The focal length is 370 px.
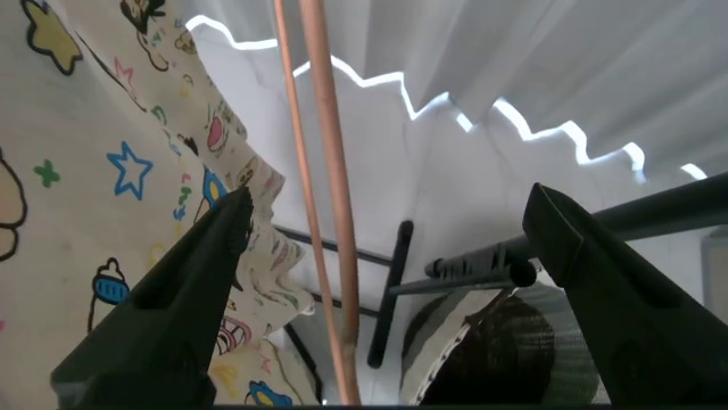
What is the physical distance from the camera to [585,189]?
3.768 feet

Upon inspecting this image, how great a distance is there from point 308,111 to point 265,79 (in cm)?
16.9

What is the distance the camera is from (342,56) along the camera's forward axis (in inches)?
42.06

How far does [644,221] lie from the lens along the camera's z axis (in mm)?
190

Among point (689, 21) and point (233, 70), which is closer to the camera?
point (689, 21)

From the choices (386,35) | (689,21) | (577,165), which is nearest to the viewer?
(689,21)

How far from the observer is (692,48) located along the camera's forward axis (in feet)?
2.431

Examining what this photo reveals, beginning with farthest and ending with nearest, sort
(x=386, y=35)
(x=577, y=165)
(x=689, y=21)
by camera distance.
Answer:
(x=577, y=165) > (x=386, y=35) > (x=689, y=21)

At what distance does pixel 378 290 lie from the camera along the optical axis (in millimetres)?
1009

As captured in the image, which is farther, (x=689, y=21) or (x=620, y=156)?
(x=620, y=156)

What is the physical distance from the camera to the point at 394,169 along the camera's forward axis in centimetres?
109.3

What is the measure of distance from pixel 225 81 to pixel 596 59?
0.984m

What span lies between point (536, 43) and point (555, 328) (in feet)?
2.172

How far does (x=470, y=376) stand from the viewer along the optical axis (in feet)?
3.084

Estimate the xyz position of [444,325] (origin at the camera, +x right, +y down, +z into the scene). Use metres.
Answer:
(0.145, 0.221, 0.655)

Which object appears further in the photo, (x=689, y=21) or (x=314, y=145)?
(x=314, y=145)

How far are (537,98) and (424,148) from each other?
1.111 feet

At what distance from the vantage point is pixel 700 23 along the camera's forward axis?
683mm

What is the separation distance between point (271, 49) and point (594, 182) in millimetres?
1096

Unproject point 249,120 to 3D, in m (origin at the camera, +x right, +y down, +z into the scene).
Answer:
(-0.338, -0.243, 1.089)

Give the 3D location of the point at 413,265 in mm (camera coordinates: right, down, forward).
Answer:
(142, 180, 1037)

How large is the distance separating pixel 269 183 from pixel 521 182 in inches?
33.98

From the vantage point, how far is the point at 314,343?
96.7cm
